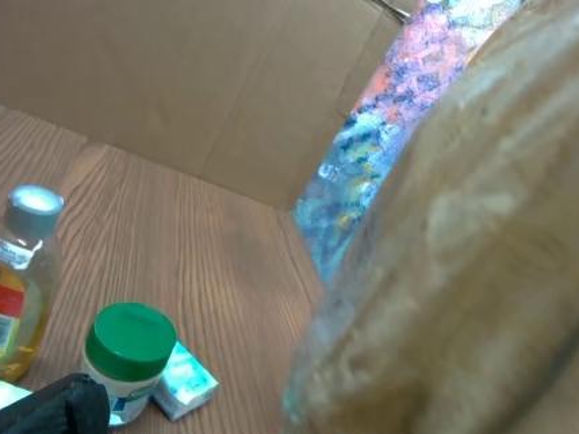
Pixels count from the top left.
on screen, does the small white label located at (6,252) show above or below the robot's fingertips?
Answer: The small white label located at (6,252) appears above the robot's fingertips in the frame.
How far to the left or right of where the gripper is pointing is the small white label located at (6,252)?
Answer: 20.3 cm left, more or less.
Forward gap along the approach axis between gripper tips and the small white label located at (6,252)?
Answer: I'd say 18.5 cm.
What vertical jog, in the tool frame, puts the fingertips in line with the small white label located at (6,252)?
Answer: Shift 5.9 cm down.
